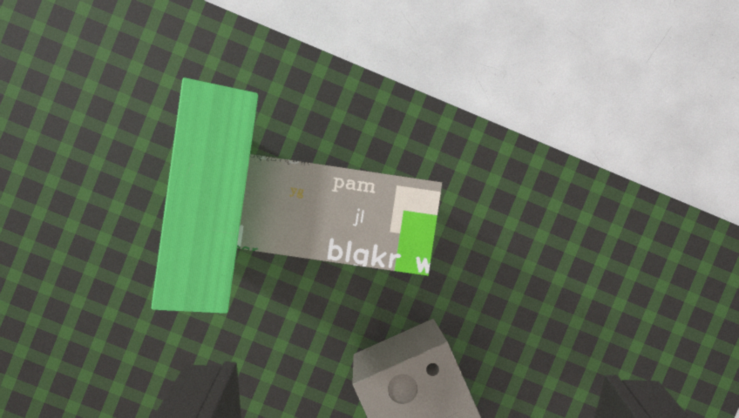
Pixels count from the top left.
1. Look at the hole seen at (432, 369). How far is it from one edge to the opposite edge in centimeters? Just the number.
0.8
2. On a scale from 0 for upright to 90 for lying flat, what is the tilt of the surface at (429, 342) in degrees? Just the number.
0
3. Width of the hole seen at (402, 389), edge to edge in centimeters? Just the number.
1.8
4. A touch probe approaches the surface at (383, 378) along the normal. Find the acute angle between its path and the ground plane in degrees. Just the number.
90
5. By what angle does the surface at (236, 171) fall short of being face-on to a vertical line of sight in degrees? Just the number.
18
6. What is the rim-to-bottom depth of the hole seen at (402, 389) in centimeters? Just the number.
0.3
